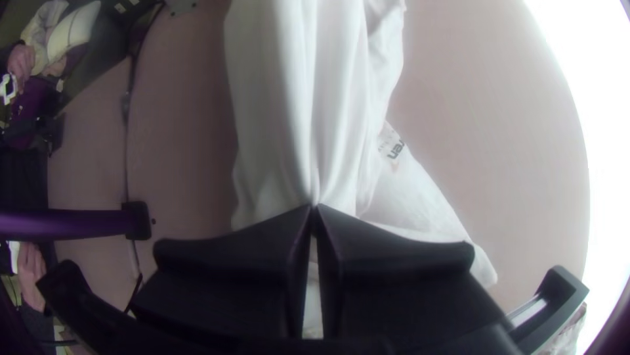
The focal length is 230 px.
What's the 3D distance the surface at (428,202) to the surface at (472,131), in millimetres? Around 100 mm, point to point.
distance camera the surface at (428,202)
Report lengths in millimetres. 173 mm, roughly.
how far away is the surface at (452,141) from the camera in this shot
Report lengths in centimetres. The surface at (452,141) sits about 19.8 cm away.
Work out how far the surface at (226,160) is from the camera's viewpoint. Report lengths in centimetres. About 20.5 cm from the camera.
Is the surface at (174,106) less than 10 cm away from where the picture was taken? No.
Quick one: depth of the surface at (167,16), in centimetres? About 25.2 cm from the camera.
